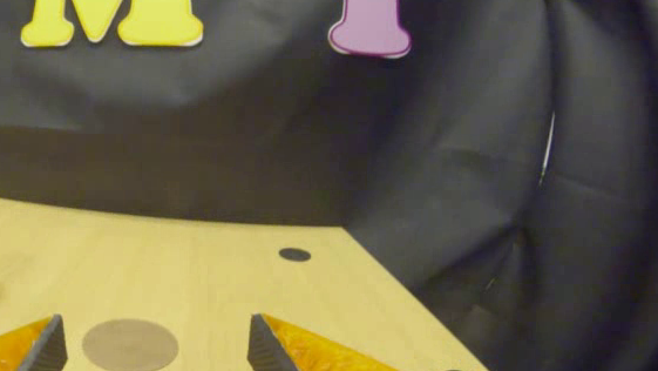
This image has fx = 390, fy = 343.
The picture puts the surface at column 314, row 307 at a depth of 47 cm.
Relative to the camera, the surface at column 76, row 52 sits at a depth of 54 cm.
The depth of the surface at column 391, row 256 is 79 cm.
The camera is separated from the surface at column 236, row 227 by 70 cm.
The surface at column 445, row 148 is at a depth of 74 cm.
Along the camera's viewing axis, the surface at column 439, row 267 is 78 cm out.
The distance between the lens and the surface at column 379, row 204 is 78 cm.
